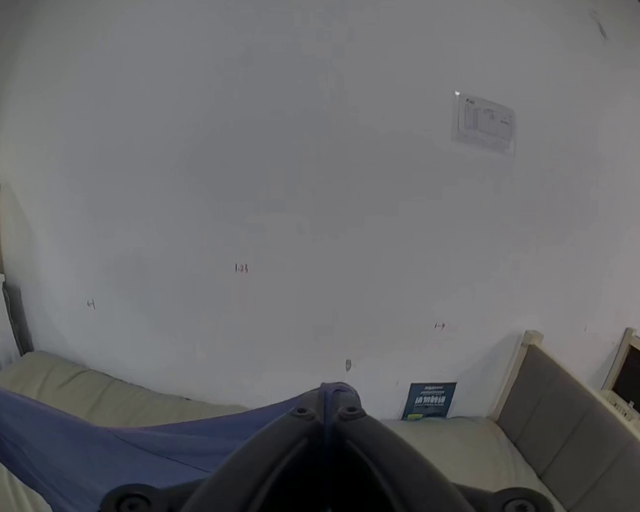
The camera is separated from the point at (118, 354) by 85 cm.
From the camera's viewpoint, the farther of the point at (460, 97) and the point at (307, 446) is the point at (460, 97).
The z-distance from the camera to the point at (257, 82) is 69 cm.
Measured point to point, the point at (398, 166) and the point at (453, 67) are 38 cm apart.
